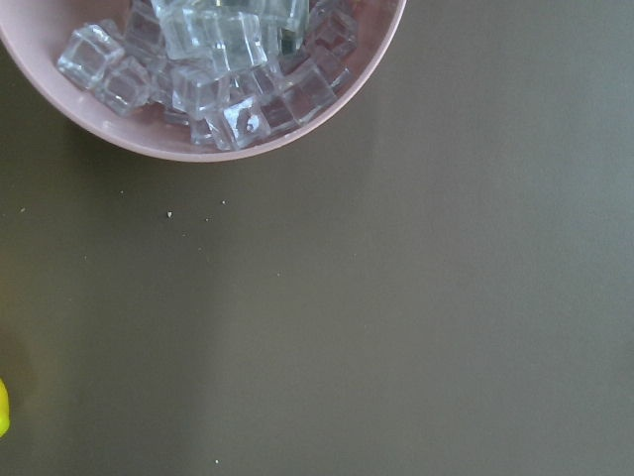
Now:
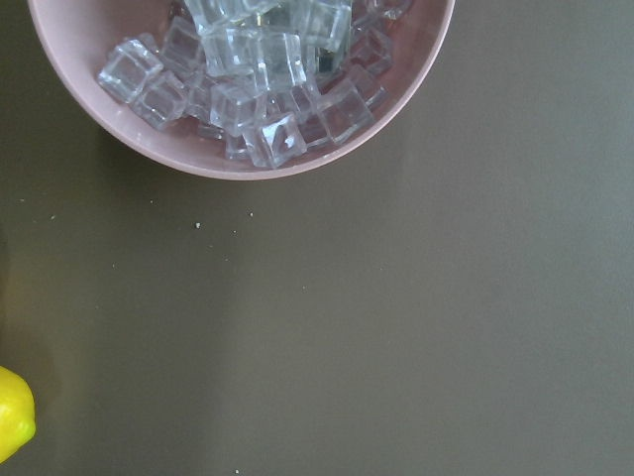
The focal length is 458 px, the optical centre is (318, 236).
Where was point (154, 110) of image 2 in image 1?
[117, 97]
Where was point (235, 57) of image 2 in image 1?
[194, 38]
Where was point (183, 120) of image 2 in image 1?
[149, 107]
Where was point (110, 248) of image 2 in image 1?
[81, 239]
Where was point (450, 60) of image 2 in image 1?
[418, 42]
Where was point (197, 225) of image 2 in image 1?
[169, 214]
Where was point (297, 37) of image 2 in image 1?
[256, 17]
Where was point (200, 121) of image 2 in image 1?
[166, 107]
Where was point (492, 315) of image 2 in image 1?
[467, 297]
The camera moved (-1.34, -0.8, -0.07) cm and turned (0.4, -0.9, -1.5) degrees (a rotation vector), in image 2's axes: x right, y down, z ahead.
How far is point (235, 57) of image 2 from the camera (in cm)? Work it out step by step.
In image 1: (194, 38)
Lens distortion: small
Without the rotation = (194, 38) rotated by (-0.4, 0.9, 1.5) degrees = (207, 40)
Parallax in x = 207 - 235 = -28 px
Pixels from centre = 207 - 318 = -111 px
Depth = (focal length * move right - pixels from centre * move ahead) / parallax = (458 * (-1.34) - (-111) * (-0.07)) / (-28) = (-613.72 - 7.77) / (-28) = -621.49 / (-28) = 22.2 cm
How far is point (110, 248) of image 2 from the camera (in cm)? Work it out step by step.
In image 1: (81, 239)
Lens distortion: small
Without the rotation = (81, 239) rotated by (-0.4, 0.9, 1.5) degrees = (90, 236)
Parallax in x = 90 - 110 = -20 px
Pixels from centre = 90 - 318 = -228 px
Depth = (focal length * move right - pixels from centre * move ahead) / parallax = (458 * (-1.34) - (-228) * (-0.07)) / (-20) = (-613.72 - 15.96) / (-20) = -629.68 / (-20) = 31.5 cm
